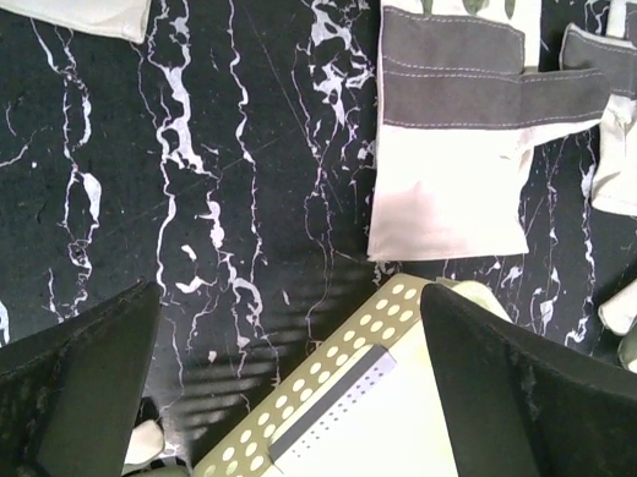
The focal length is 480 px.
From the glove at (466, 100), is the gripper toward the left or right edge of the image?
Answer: left
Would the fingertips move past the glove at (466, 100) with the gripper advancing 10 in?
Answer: yes
